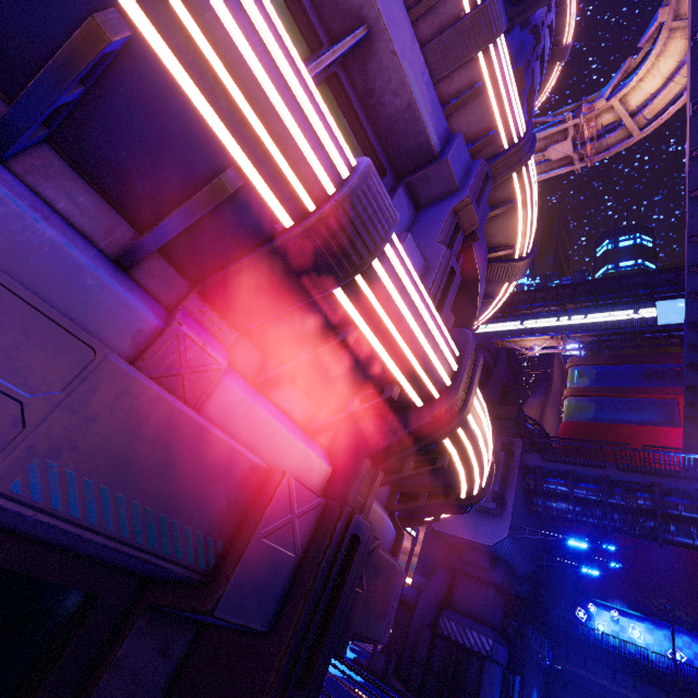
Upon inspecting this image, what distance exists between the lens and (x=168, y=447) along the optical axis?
1.71 m

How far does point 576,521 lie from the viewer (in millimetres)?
18922

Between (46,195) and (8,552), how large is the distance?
5.70 ft

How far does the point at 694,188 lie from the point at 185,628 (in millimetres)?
18611

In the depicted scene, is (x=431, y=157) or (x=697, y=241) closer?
(x=431, y=157)

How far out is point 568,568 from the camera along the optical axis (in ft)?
93.8

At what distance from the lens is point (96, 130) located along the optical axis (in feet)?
5.63

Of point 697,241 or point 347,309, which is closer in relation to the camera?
point 347,309

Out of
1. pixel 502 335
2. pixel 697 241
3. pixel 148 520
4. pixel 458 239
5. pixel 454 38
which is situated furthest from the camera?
pixel 502 335

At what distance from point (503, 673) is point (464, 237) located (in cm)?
2206

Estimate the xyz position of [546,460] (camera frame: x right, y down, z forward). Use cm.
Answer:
(1103, 623, 1945)

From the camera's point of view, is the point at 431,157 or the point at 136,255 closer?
the point at 136,255

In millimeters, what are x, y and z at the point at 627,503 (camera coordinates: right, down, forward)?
(13786, 7635, 17266)

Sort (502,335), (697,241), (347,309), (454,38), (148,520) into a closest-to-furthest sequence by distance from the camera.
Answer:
(148,520) → (347,309) → (454,38) → (697,241) → (502,335)

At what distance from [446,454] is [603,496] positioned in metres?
20.1

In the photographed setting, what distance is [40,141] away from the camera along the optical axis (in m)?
1.75

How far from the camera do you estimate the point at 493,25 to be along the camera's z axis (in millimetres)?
4449

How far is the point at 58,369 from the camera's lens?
55.4 inches

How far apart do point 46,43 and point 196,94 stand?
2.13 feet

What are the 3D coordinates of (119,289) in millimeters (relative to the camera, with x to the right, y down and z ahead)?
(-1211, -314, 1841)

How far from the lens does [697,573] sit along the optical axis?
27406mm

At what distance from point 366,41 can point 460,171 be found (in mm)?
1751

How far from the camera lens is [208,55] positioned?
4.84ft
